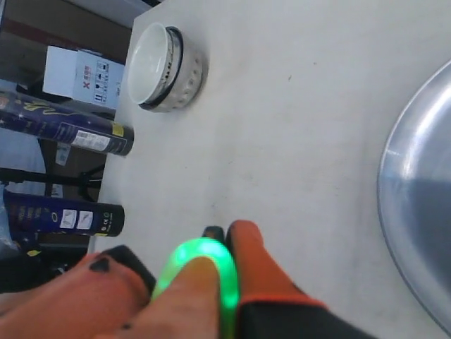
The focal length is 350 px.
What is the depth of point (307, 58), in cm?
40.9
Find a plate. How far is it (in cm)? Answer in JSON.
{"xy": [416, 204], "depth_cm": 28.9}
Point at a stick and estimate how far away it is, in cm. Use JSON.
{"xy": [213, 232], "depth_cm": 11.2}
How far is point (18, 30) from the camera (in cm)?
155.3
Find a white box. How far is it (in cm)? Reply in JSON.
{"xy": [78, 73], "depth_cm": 149.6}
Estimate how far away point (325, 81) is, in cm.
38.4
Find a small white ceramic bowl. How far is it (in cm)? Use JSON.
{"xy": [165, 66], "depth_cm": 49.2}
